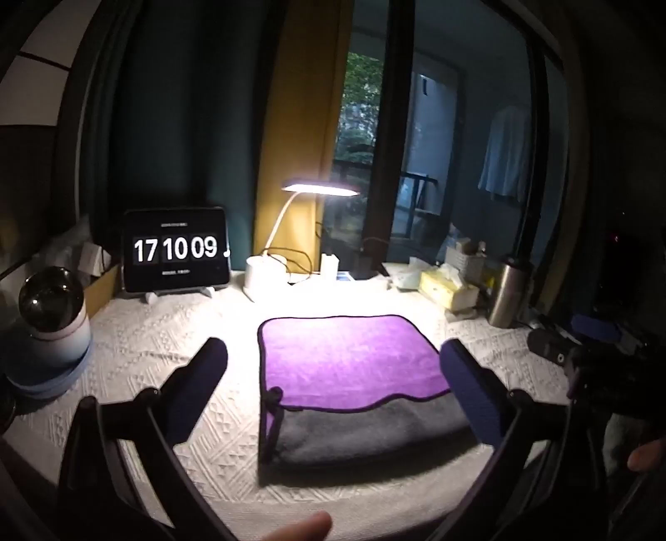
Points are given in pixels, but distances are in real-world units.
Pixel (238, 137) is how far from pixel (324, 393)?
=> 51.7cm
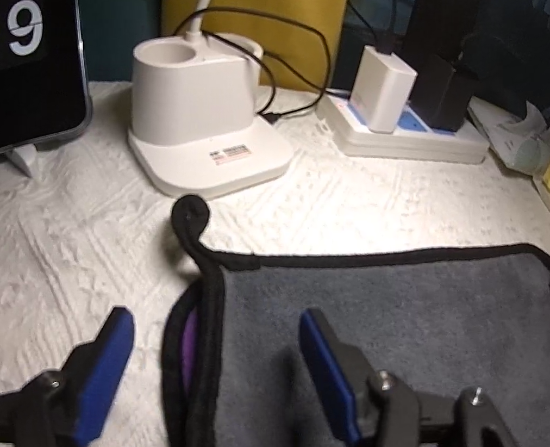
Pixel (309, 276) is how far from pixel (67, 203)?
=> 14.7cm
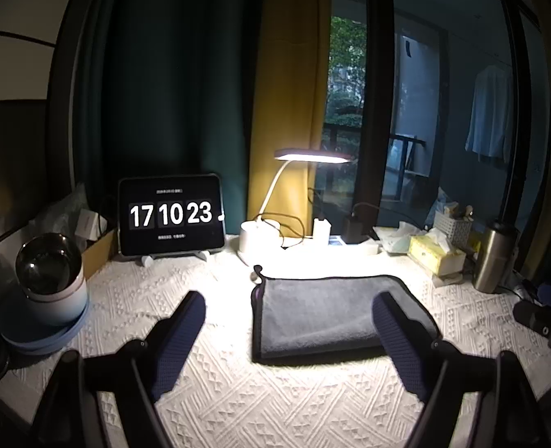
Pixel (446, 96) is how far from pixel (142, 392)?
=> 272.6cm
